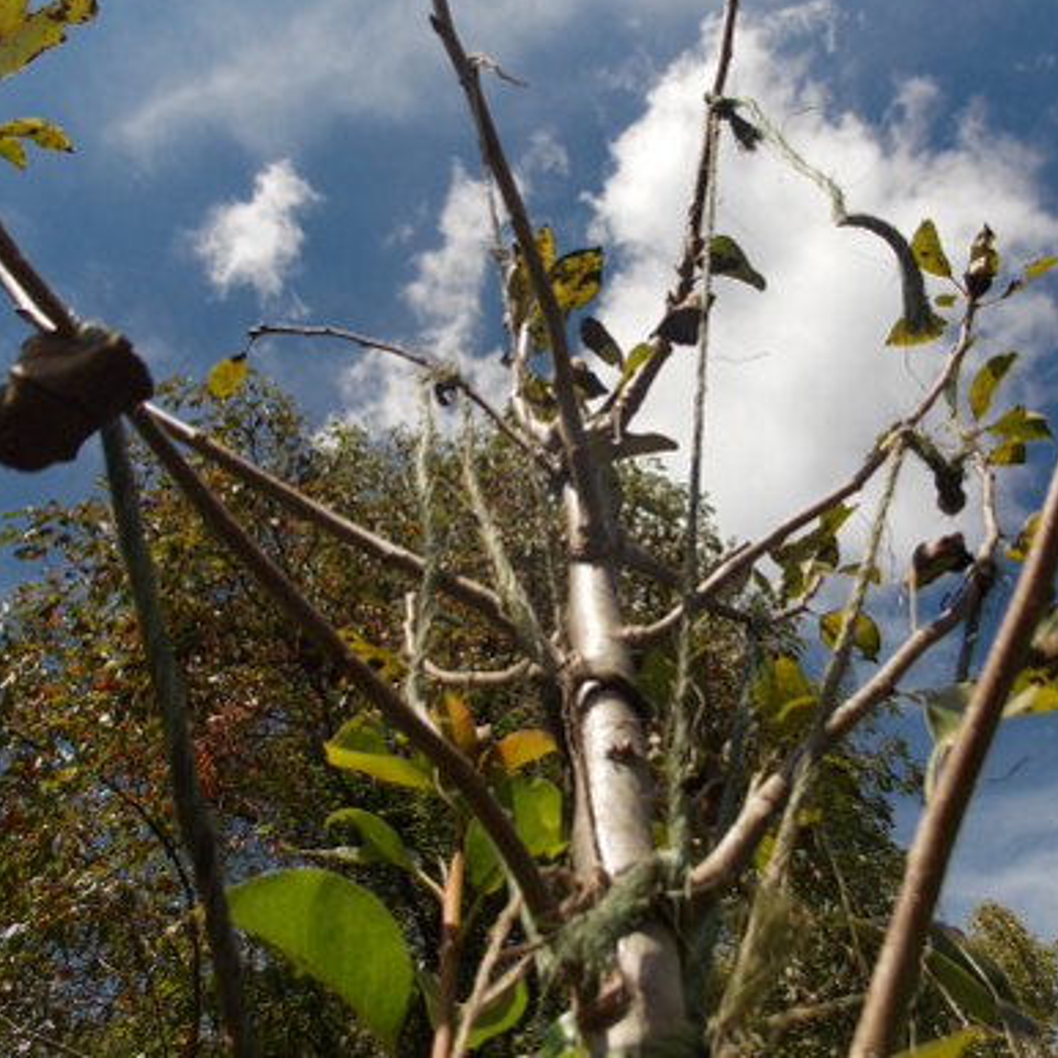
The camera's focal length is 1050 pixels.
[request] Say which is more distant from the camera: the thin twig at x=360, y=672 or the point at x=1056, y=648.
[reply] The point at x=1056, y=648
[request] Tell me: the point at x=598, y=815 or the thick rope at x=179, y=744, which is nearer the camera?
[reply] The thick rope at x=179, y=744
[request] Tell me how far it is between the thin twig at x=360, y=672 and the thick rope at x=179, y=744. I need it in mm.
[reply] Roughly 75 mm
